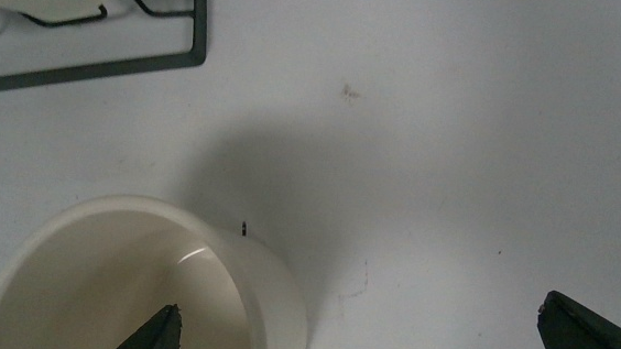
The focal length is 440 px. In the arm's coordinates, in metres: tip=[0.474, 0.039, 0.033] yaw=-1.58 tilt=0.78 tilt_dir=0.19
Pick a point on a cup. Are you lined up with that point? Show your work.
Cup: at (178, 264)
Where the gripper would land, going straight down: (365, 311)
Error right in the image ≈ -0.092 m
Error up in the image ≈ 0.021 m
Image right, in the arm's axes = (cos(yaw), sin(yaw)) = (cos(-1.58), sin(-1.58)) = (-0.009, -1.000)
Image up, in the arm's axes = (-sin(yaw), cos(yaw)) = (1.000, -0.009)
Move = error right · image right + error up · image up = -0.092 · (-0.009, -1.000) + 0.021 · (1.000, -0.009) = (0.022, 0.092) m
Goal = tip + move = (0.474, 0.039) + (0.022, 0.092) = (0.496, 0.131) m
Distance to move = √(0.022² + 0.092²) = 0.095 m
Lined up (within 0.02 m)? 0.095 ≥ 0.02, so no
